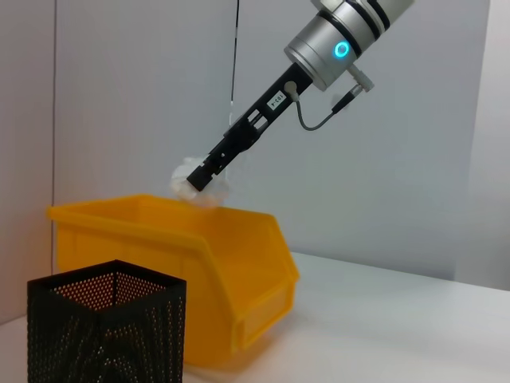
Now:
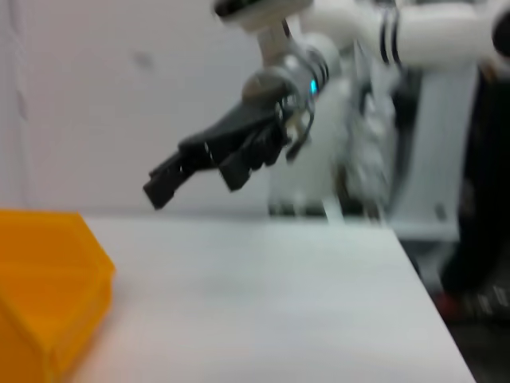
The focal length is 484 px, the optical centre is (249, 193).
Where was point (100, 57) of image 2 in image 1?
hidden
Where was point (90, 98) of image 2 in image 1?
[283, 125]
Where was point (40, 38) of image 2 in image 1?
[248, 72]
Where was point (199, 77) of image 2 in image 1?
[389, 109]
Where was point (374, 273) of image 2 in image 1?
out of view
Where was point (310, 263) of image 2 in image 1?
[499, 309]
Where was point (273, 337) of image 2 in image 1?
[455, 364]
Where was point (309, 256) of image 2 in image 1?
[498, 303]
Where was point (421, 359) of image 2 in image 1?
out of view
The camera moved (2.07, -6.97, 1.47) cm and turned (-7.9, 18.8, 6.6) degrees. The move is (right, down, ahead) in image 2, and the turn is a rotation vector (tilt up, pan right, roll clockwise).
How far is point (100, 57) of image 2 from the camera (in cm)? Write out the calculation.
Match in image 1: hidden, so can't triangulate
Depth by eye ~ 74.8 cm
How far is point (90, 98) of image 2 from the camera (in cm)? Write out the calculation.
Match in image 1: (283, 125)
Lens distortion: small
Corrected for the turn = (283, 125) rotated by (7.9, -18.8, -6.6) degrees = (107, 57)
Shift in y = 57 - 98 = -41 px
Pixels from centre = 57 - 193 = -136 px
Depth = (focal length * move down - pixels from centre * move ahead) / shift = (484 * (-6.97) - (-136) * 1.47) / (-41) = (-3373.48 - (-199.92)) / (-41) = -3173.56 / (-41) = 77.4 cm
